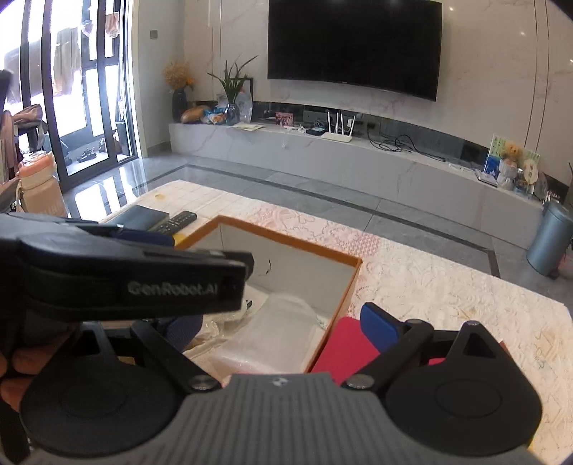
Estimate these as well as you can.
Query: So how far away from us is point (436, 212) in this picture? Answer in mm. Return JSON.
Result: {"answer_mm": 1470}
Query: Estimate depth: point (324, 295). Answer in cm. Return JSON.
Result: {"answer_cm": 34.5}
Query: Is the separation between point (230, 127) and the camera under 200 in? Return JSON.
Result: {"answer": true}
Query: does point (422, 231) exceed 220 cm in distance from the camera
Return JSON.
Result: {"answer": false}
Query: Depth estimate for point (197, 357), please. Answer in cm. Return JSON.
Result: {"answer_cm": 29.1}
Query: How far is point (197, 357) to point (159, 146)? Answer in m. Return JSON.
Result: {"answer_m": 2.614}
